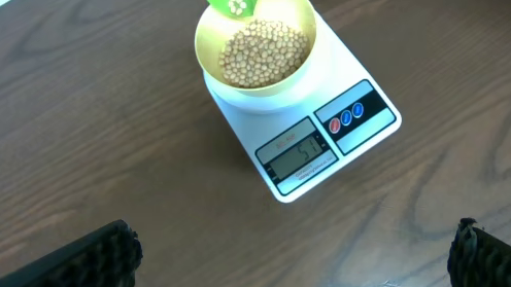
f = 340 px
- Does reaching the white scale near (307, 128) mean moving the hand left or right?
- Right
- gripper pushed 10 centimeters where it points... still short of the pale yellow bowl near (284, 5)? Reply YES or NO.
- YES
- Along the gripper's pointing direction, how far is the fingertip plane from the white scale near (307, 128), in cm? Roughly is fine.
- 24 centimeters
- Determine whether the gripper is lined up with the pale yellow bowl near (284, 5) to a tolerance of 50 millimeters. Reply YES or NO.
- YES
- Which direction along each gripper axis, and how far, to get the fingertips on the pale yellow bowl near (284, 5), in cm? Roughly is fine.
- 1 centimeter to the left; 3 centimeters up; 29 centimeters forward
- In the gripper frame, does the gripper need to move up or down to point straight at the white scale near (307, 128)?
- Down
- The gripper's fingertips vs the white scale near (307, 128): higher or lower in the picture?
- Lower
